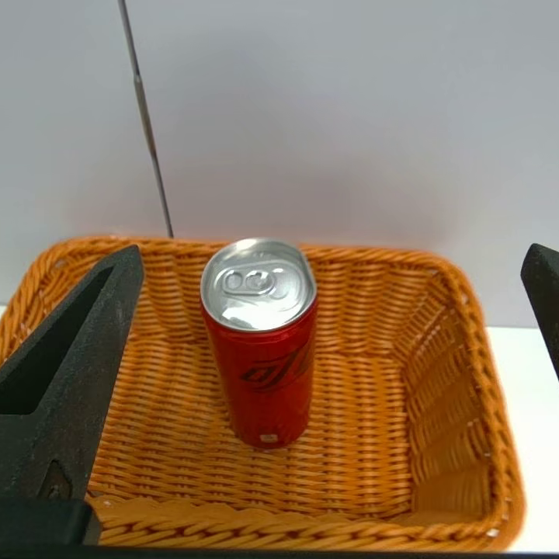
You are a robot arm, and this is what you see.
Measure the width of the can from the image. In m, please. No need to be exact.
0.05 metres
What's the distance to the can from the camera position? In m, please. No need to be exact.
0.23 metres
